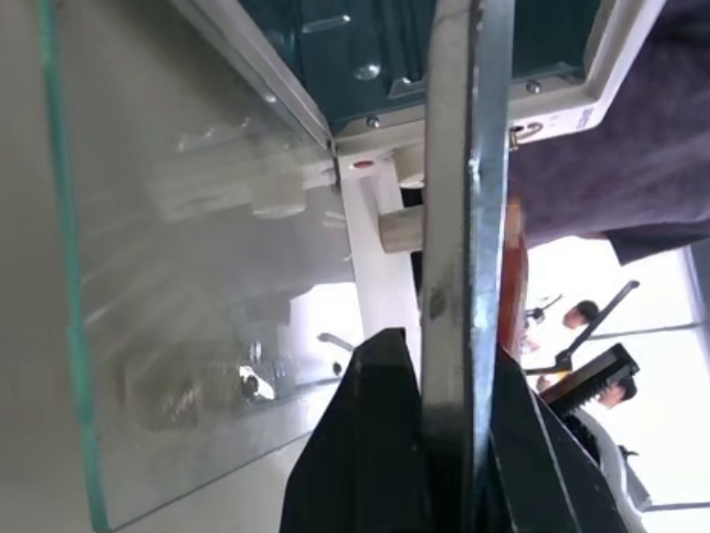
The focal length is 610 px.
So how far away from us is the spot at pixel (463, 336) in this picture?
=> 6.3 cm from the camera.
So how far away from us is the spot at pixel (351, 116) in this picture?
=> 34.1 cm from the camera.
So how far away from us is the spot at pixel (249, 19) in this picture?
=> 21.5 cm from the camera.
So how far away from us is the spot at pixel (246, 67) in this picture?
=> 23.4 cm from the camera.
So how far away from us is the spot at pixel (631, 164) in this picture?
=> 87.9 cm from the camera.
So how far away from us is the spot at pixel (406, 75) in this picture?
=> 33.0 cm from the camera.
